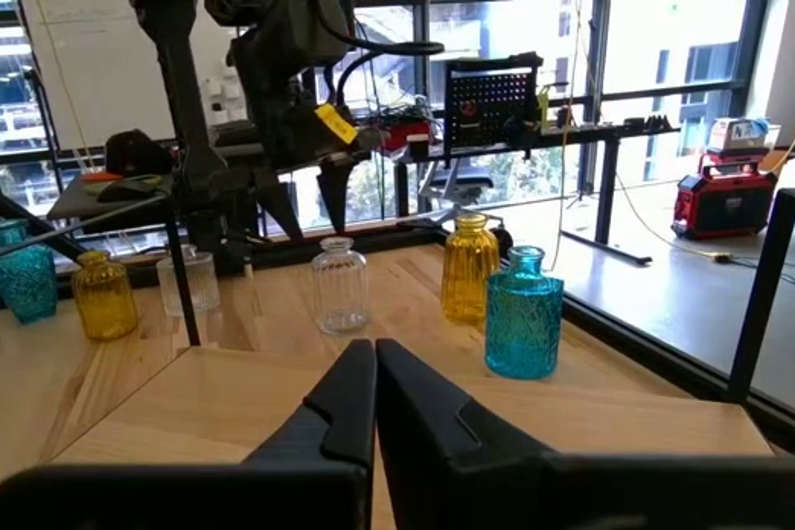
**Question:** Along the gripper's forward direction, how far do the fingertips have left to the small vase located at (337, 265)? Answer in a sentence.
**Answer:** Moving straight along its axis, the tool tip reaches the level of the small vase located at (337, 265) after 41.0 cm.

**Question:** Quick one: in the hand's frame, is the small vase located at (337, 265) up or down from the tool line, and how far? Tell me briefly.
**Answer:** Move the gripper 12.3 cm down.

